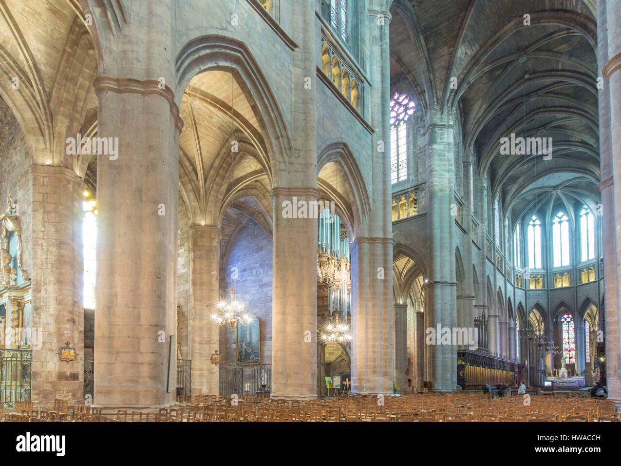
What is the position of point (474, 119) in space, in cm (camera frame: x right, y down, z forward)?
(1033, -713, 3922)

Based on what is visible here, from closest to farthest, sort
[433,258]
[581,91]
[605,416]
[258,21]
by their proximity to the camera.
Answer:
[605,416], [258,21], [433,258], [581,91]

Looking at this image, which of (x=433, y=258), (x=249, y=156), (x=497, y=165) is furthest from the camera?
(x=497, y=165)

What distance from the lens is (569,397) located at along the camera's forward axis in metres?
29.0

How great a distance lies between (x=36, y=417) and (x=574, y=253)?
188ft

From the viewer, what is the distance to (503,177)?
161ft

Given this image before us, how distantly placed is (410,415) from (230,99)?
39.0 ft

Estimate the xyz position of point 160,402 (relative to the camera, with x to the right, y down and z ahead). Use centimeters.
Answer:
(-269, 304, 1115)

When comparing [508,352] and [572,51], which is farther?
[508,352]

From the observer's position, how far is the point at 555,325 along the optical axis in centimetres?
5971

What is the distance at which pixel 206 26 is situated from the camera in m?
14.6

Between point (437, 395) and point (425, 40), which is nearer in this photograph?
point (437, 395)

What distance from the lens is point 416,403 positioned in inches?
670

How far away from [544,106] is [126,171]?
1460 inches

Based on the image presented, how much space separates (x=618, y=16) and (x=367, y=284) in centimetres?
1215

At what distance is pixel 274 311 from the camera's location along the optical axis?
17512 mm

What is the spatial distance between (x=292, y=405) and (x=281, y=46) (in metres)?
10.4

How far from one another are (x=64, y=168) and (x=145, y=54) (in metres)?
7.32

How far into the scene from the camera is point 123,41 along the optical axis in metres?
12.0

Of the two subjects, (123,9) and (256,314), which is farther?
(256,314)

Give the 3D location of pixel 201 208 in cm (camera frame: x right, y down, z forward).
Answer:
(-439, -97, 2513)

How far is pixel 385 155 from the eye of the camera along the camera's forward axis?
82.0 ft

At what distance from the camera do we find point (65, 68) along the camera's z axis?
57.1 feet
